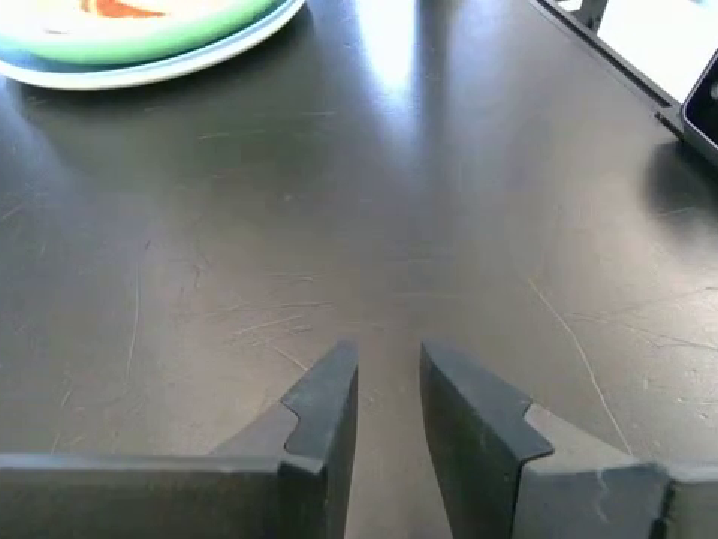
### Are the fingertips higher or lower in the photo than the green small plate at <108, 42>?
Lower

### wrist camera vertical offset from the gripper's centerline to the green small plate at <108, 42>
Up by 9.0 centimeters

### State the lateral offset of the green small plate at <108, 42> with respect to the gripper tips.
Left by 16.2 centimeters

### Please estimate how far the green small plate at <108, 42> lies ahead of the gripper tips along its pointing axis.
24.6 centimeters

